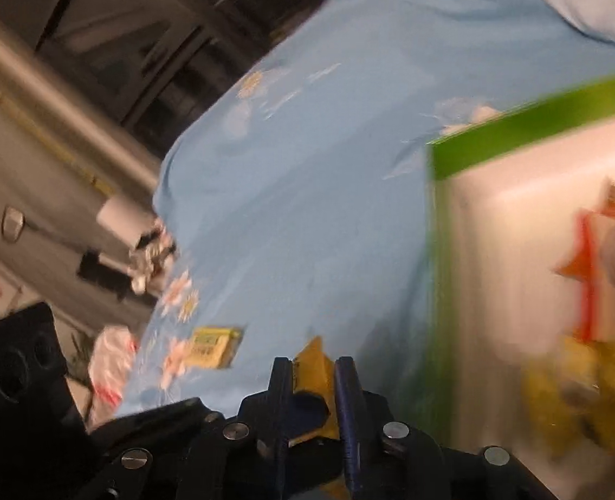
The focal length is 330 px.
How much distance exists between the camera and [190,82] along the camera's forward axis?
1198mm

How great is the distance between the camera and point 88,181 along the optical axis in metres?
1.264

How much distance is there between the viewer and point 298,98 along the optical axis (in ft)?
1.839

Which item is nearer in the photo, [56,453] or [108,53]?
[56,453]

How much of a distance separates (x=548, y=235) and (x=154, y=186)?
1.543m

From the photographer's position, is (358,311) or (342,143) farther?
(342,143)

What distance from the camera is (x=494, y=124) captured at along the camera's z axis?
20.1 centimetres

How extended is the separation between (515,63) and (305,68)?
0.351 metres

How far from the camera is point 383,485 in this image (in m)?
0.061

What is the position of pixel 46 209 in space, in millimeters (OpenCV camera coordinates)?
(-1398, -251, 1388)

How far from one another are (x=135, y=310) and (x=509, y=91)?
2.288 m

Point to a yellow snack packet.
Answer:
(312,387)

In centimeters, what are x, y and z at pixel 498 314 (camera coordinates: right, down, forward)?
(12.7, 4.1, 19.4)

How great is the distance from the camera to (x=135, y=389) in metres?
0.525

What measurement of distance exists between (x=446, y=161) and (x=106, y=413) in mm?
1157

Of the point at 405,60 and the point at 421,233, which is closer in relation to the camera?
the point at 421,233

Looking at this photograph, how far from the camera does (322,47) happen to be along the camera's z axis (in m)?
0.514

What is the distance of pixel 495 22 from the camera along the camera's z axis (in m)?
0.356
